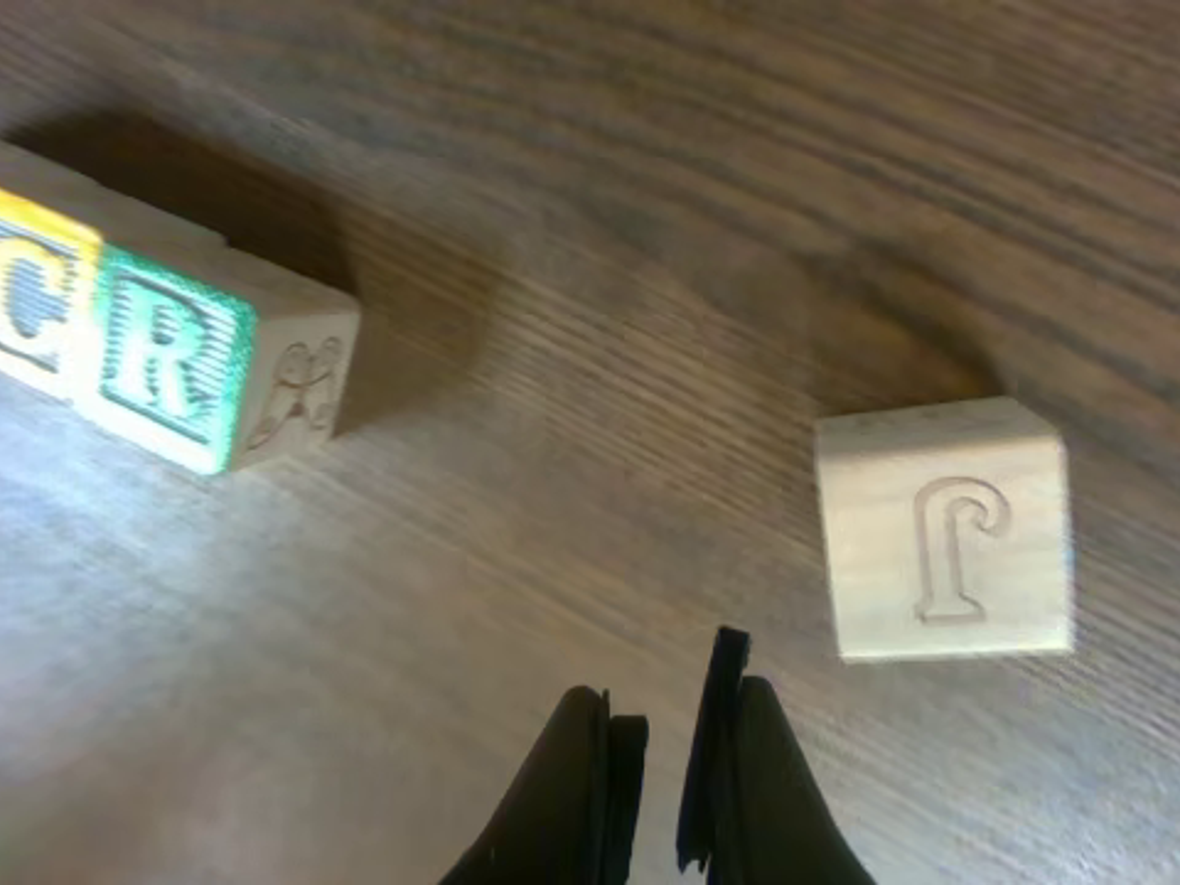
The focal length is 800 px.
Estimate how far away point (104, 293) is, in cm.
12.8
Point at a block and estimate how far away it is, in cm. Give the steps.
Location: (937, 475)
Endpoints: (826, 537), (1069, 522)
Apparent span = √((1069 - 826)² + (537 - 522)²) = 243 px
Physical span ≈ 3.0 cm
Distance from the camera = focal length · physical span / apparent span = 800 · 3.0 / 243 = 9.9 cm
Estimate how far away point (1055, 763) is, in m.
0.137
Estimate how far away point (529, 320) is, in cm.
14.3
